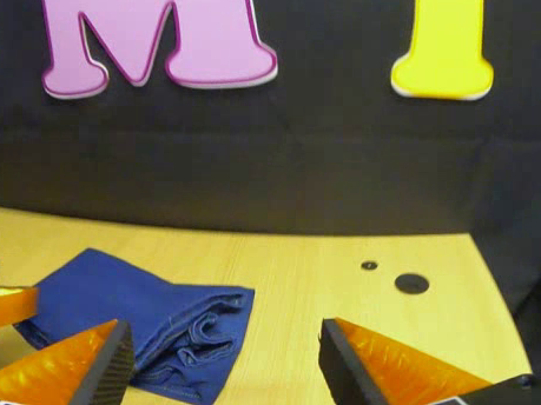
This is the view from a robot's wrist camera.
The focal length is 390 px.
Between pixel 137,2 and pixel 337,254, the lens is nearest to pixel 137,2.
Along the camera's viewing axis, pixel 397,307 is 500 millimeters out.
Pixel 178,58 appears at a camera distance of 472 millimeters.
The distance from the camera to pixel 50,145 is 579 millimeters.
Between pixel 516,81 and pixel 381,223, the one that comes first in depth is pixel 516,81.
